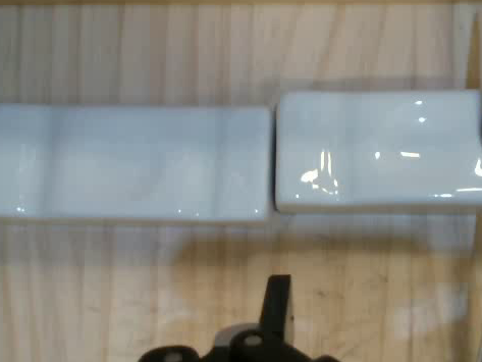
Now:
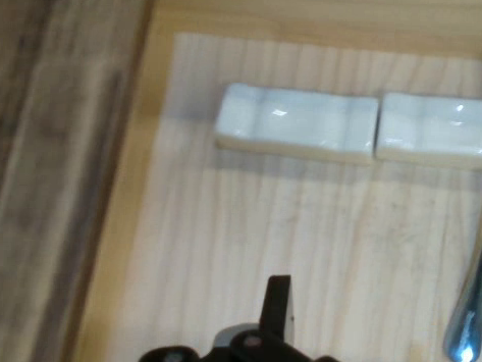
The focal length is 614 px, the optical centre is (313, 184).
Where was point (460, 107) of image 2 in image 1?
[417, 107]
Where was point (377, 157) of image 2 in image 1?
[281, 211]
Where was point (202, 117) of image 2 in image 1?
out of view
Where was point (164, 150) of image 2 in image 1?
out of view
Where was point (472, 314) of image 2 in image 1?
out of view
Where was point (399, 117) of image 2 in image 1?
[312, 142]
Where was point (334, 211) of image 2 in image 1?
[219, 315]
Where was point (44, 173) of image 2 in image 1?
out of view
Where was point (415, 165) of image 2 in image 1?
[349, 215]
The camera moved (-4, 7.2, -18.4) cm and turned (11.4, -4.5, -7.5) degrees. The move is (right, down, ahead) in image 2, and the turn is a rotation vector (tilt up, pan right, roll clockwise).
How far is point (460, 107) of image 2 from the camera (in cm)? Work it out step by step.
Same point in image 1: (417, 107)
Lens distortion: small
Corrected for the turn = (417, 107) rotated by (-11.4, 4.5, 7.5) degrees = (468, 247)
Disparity in y = 247 - 107 = 140 px
Pixels from centre = 247 - 184 = 63 px
Depth = (focal length * move down - pixels from centre * move ahead) / disparity = (614 * 7.2 - 63 * (-18.4)) / 140 = (4420.8 - (-1159.2)) / 140 = 5580 / 140 = 39.9 cm
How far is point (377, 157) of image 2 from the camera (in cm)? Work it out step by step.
Same point in image 1: (281, 211)
Lens distortion: small
Corrected for the turn = (281, 211) rotated by (-11.4, 4.5, 7.5) degrees = (318, 334)
Disparity in y = 334 - 157 = 177 px
Pixels from centre = 334 - 184 = 150 px
Depth = (focal length * move down - pixels from centre * move ahead) / disparity = (614 * 7.2 - 150 * (-18.4)) / 177 = (4420.8 - (-2760)) / 177 = 7180.8 / 177 = 40.6 cm
